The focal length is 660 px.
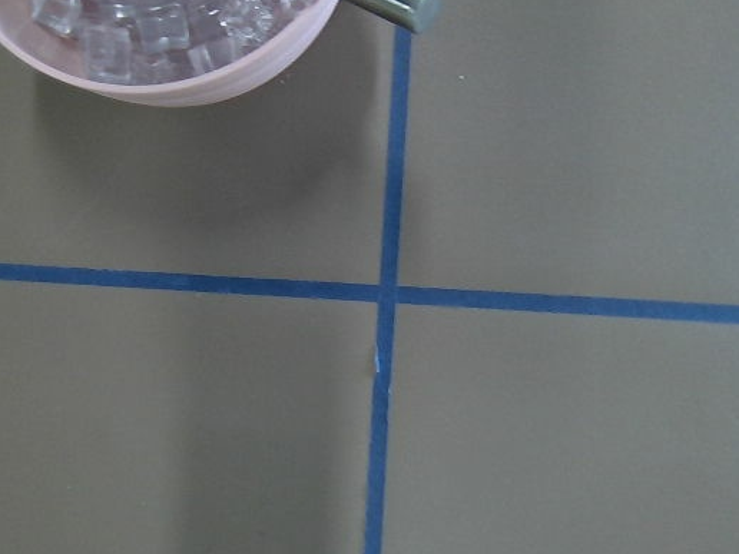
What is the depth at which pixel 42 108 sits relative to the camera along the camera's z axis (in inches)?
15.61

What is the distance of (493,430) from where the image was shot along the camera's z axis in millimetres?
366

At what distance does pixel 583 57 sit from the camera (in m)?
0.381

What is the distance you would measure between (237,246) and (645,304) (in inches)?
9.06

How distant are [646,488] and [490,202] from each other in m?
0.177

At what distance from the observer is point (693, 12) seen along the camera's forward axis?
38.0cm

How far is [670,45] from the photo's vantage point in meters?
0.380

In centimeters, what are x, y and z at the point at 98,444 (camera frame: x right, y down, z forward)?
(-15.8, 9.8, 37.7)

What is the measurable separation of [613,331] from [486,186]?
0.106 m

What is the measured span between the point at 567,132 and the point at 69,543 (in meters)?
0.370

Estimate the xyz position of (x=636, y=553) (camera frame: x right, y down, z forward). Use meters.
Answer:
(0.143, 0.149, 0.356)

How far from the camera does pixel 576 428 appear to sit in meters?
0.363

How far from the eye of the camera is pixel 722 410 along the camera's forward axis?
1.182ft

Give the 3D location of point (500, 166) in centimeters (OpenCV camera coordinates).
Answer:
(7.4, -6.2, 37.8)

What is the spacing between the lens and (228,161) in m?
0.387

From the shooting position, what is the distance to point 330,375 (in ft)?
1.224

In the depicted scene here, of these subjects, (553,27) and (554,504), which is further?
(553,27)

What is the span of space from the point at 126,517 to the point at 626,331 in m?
0.301

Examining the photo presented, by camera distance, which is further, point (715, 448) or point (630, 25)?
point (630, 25)

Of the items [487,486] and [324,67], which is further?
[324,67]

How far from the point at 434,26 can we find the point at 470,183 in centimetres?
9.4
